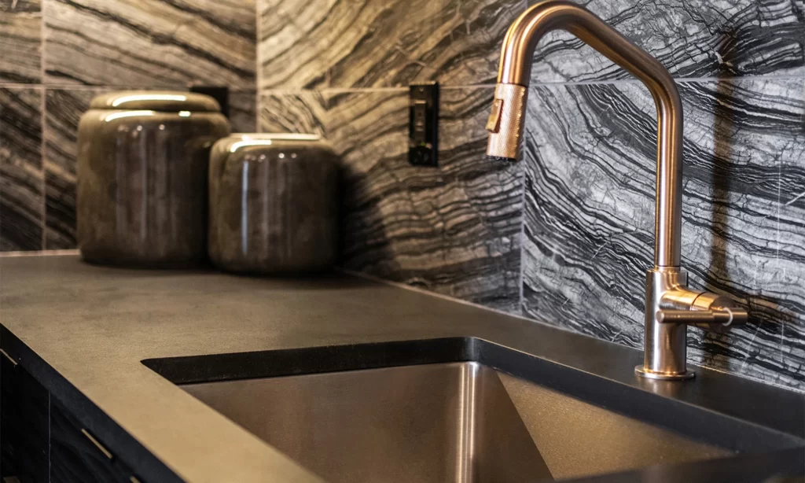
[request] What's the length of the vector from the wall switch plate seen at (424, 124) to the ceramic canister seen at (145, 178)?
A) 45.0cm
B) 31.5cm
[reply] A
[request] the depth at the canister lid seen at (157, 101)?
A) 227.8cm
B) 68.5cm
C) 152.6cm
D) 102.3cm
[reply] A
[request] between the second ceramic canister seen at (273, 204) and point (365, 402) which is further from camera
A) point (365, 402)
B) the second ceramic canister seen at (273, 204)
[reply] B
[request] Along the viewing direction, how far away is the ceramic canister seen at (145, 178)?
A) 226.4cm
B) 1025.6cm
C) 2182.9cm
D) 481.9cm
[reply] A
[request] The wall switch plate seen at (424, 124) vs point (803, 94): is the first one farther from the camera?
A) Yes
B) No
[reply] A
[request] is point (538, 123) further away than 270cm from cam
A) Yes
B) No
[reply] B
